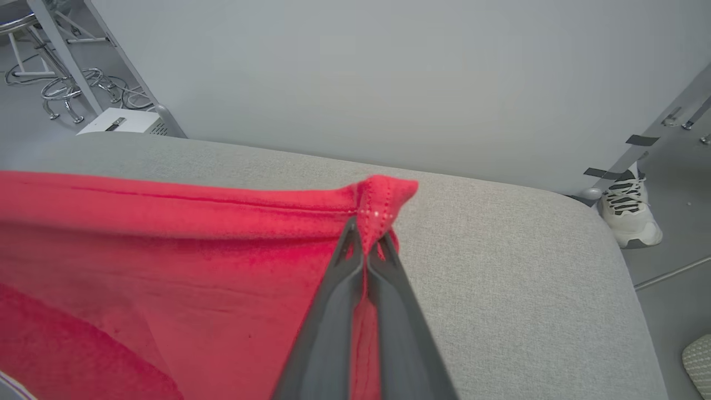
point 506,128 camera distance ... 53.5 cm
relative depth point 56,61 wrt point 544,384 ... 91.7 cm
more distant: point 109,14 or point 271,181 ... point 109,14
estimated depth of point 199,22 ... 56.1 cm
depth reading for point 576,69 ... 42.2 cm
dist point 56,61 to point 506,128 ... 188.1 cm
